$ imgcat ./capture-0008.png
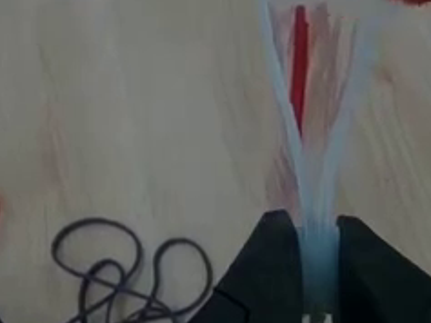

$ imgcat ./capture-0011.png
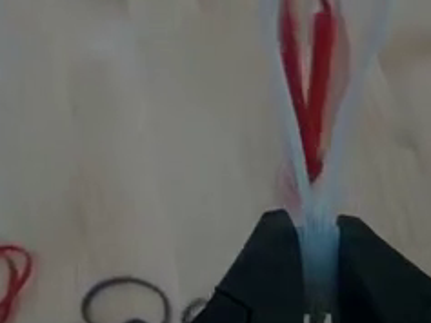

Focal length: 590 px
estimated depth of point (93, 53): 35.8cm
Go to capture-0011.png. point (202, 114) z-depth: 32.3cm
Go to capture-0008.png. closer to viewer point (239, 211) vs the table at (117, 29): point (239, 211)
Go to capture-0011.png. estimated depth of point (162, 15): 35.9cm
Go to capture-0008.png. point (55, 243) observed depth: 28.7cm
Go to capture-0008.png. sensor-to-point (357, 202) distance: 26.6cm
